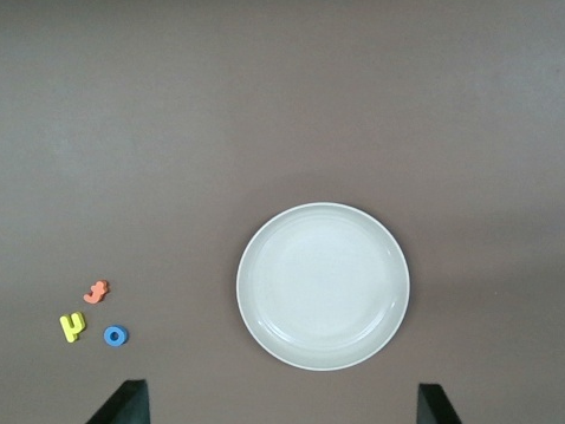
Q: Report the depth value at the surface at 442,345.
1: 29.2 cm
2: 53.7 cm
3: 15.9 cm
A: 2: 53.7 cm
Q: Between the surface at 525,18 and the surface at 432,78, how far is it?
1: 12.2 cm
2: 6.2 cm
A: 1: 12.2 cm
Q: The surface at 210,222 closer than 100 cm to the lens?
1: Yes
2: No
A: 1: Yes
